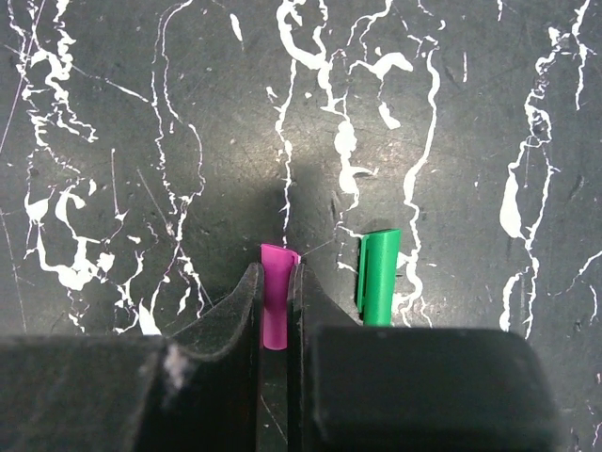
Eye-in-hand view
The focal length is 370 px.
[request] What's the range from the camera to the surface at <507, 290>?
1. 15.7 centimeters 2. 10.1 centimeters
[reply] 1.
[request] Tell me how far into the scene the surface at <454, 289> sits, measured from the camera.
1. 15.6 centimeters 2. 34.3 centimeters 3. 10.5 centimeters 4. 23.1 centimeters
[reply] 1.
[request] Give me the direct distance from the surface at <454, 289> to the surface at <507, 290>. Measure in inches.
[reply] 0.9 inches
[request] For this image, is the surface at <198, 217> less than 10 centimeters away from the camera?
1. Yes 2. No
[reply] 2.
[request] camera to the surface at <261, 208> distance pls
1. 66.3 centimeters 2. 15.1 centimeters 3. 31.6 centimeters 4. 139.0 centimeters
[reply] 2.
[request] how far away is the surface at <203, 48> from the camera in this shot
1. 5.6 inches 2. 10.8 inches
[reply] 1.
